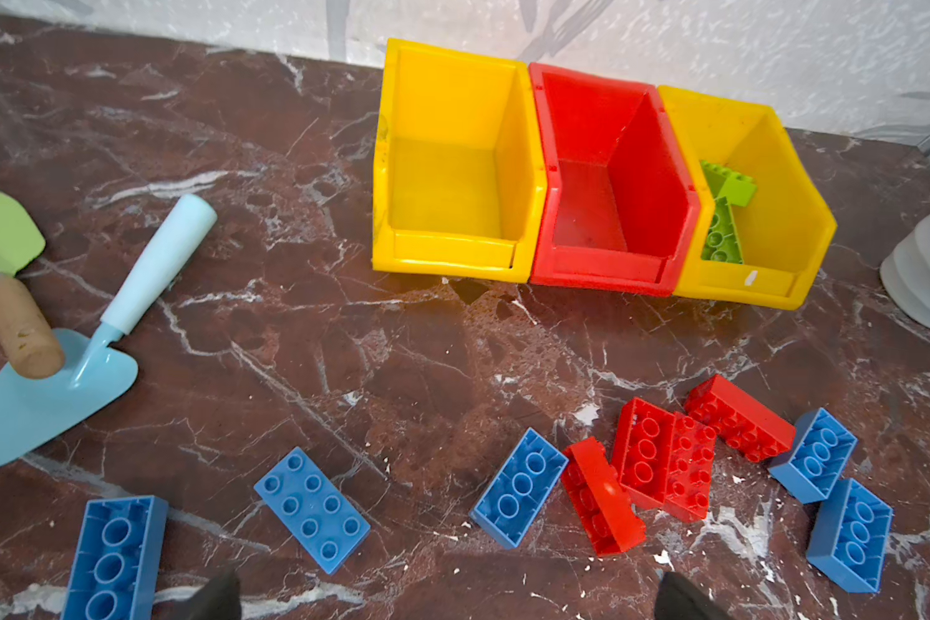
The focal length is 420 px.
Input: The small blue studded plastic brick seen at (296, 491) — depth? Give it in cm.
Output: 24.0 cm
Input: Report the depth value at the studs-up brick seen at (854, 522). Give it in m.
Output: 0.287 m
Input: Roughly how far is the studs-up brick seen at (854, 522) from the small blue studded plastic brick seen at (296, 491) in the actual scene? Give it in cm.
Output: 37.0 cm
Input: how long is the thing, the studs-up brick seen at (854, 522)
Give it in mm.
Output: 71 mm
